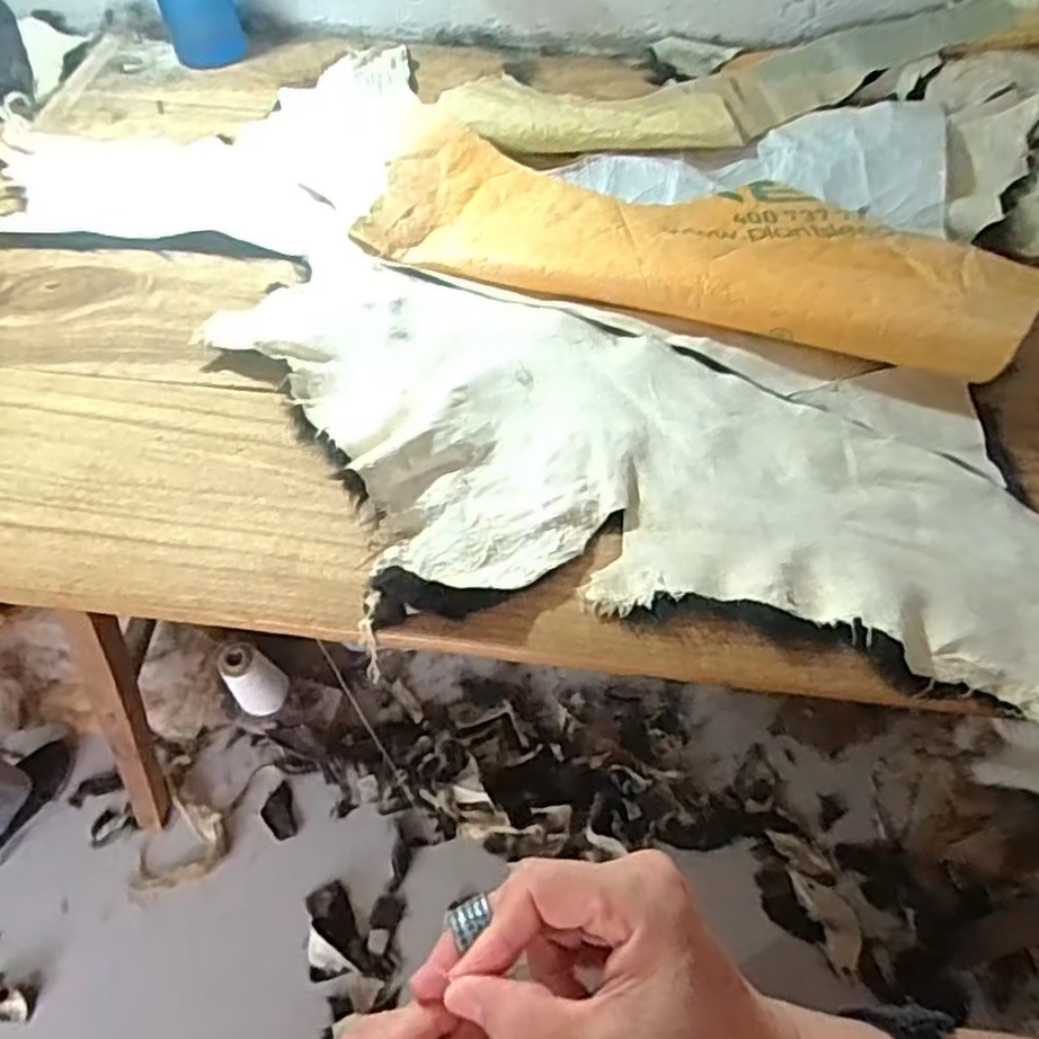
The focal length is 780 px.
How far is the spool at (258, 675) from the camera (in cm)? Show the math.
Edge pixels: (222, 649), (282, 708)
Real size ≈ 14.8 cm
Size in pixels = √((282 − 222)² + (708 − 649)²) = 84 px
Distance from the camera = focal length × real size ÷ size in pixels = 780 × 14.8 ÷ 84 = 137.4 cm
